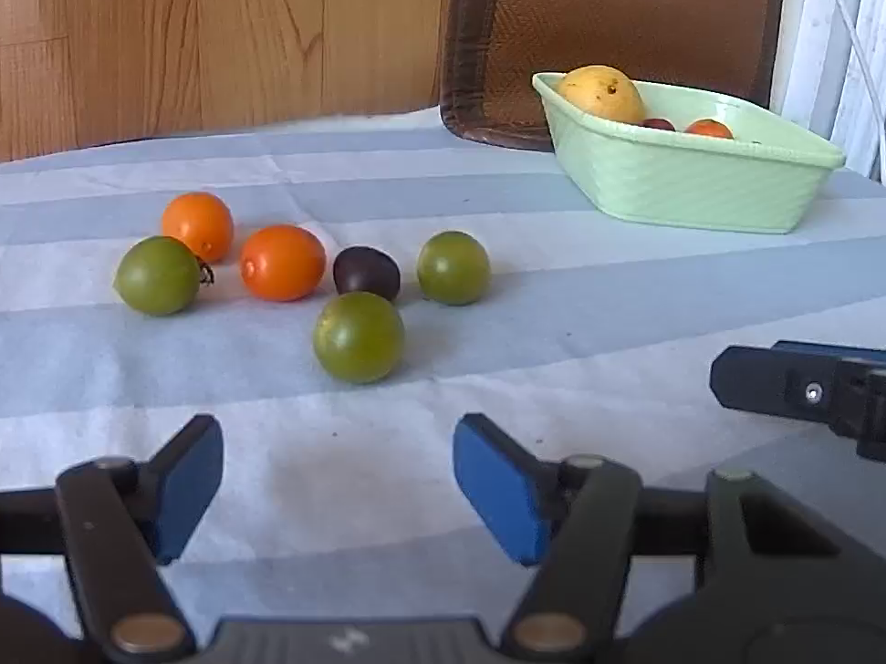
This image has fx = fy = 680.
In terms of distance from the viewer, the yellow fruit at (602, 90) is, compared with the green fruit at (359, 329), farther.
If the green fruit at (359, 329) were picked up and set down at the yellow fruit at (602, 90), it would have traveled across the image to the right.
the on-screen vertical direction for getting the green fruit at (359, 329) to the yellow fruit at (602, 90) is up
